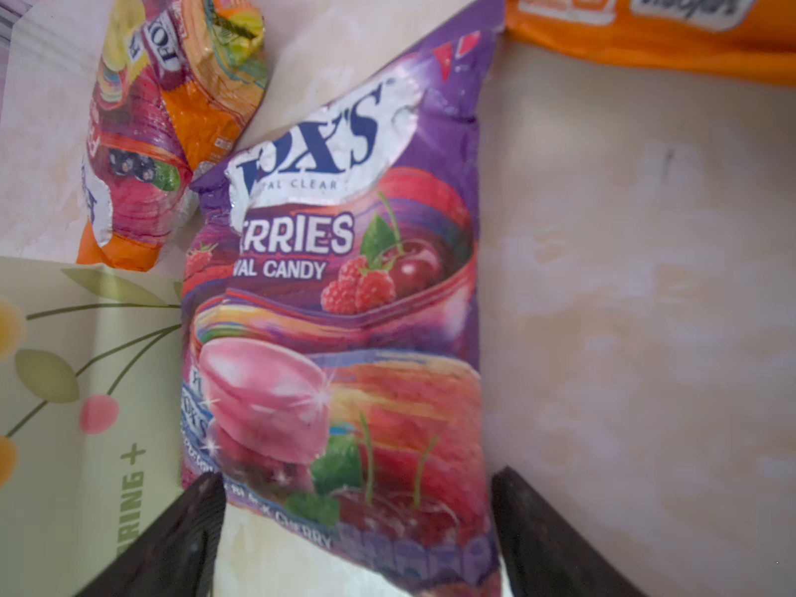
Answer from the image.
Query: Making a two-panel strip of the crinkly orange candy packet seen at 744,42 and the purple crinkly berry-picture candy packet seen at 333,378 arranged as they are in the photo, which panel goes on the right, the purple crinkly berry-picture candy packet seen at 333,378 or the crinkly orange candy packet seen at 744,42?
Result: The crinkly orange candy packet.
Query: If sunlight bounced off a mirror at the crinkly orange candy packet seen at 744,42 and landed on the purple crinkly berry-picture candy packet seen at 333,378, which way in the frame would the reflected light travel, left or right?
Result: Left.
